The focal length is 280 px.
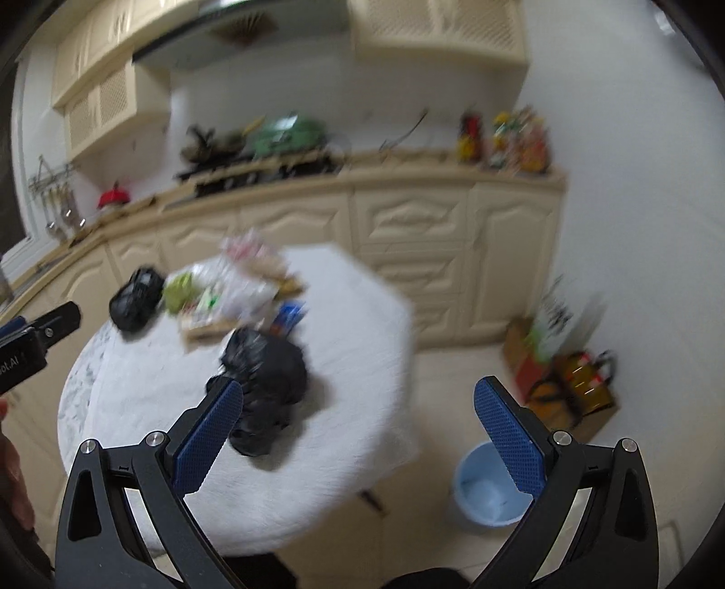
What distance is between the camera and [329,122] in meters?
1.086

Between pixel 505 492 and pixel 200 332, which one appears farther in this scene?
pixel 505 492

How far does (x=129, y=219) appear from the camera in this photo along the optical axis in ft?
2.985

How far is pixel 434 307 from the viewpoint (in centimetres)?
100.6

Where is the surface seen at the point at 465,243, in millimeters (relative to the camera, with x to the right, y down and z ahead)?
(360, -176, 857)

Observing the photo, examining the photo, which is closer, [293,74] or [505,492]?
[505,492]

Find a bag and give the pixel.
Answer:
(567, 376)

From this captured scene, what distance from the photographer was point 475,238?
0.846 metres

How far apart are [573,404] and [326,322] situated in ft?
2.331

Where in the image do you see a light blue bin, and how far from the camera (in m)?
(487, 494), 0.555 m

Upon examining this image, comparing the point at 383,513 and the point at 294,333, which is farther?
the point at 383,513

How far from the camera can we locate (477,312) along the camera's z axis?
1016 millimetres

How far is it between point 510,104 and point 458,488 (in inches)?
56.81

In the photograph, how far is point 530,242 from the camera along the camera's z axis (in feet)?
2.753

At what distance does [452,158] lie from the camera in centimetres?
102.9

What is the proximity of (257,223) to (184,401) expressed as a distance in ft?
2.338

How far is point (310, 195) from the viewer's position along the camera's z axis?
78.3 centimetres

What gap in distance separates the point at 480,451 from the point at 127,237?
1399 mm

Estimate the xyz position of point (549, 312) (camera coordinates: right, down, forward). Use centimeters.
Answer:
(64.3, 5.2, 76.3)
